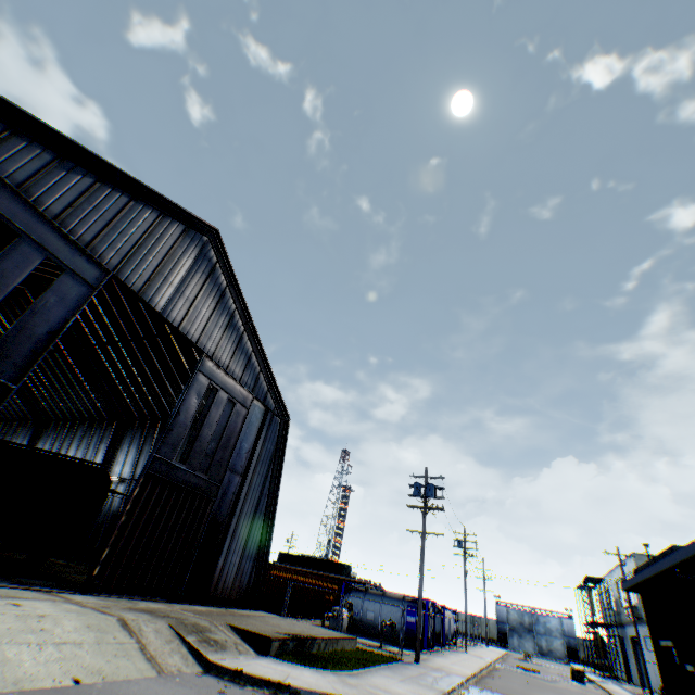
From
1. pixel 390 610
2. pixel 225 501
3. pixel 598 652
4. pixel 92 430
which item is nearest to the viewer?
pixel 225 501

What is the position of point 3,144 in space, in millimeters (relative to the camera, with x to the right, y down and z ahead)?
(-11405, -6721, 11531)

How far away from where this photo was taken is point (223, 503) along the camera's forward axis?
18719 millimetres

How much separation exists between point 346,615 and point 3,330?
38099 millimetres

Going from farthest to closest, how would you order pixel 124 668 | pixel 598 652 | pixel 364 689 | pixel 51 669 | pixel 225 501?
pixel 598 652
pixel 225 501
pixel 364 689
pixel 124 668
pixel 51 669

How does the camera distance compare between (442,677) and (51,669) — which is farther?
(442,677)

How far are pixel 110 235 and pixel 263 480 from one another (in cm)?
1570

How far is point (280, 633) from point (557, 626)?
216 feet

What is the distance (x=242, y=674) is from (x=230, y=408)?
12.4m

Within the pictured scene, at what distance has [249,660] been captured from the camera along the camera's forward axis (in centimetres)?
1053

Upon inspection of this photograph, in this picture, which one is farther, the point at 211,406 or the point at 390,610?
the point at 390,610

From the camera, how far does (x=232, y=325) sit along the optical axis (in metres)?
20.6

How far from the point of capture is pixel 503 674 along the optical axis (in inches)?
870

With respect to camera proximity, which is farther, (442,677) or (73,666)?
(442,677)

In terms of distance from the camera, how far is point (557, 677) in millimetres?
28156

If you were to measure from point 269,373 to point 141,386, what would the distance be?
1304 centimetres

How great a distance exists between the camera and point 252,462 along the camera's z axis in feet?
69.3

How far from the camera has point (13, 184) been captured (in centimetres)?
1167

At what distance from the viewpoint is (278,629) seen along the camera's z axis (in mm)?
14219

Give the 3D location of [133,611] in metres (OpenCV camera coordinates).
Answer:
(-6.77, 8.35, 10.97)

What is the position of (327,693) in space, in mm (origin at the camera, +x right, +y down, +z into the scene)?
(-527, 9067, 9109)

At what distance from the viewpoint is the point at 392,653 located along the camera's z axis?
1906 cm

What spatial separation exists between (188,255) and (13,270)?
758cm
